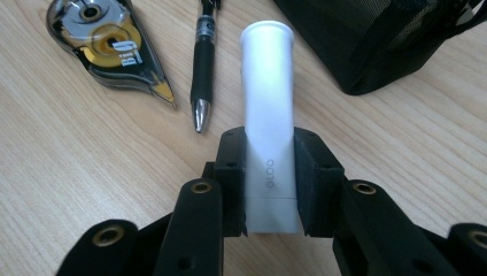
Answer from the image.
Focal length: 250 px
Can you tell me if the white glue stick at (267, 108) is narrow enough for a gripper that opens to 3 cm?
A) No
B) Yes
B) Yes
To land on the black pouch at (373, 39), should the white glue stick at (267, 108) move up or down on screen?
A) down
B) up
B) up
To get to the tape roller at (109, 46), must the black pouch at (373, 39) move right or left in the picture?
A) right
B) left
B) left
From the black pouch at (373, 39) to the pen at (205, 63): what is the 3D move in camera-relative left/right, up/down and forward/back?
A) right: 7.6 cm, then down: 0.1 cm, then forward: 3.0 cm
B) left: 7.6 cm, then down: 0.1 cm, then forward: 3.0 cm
B) left: 7.6 cm, then down: 0.1 cm, then forward: 3.0 cm
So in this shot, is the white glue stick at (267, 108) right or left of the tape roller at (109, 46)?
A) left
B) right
B) right
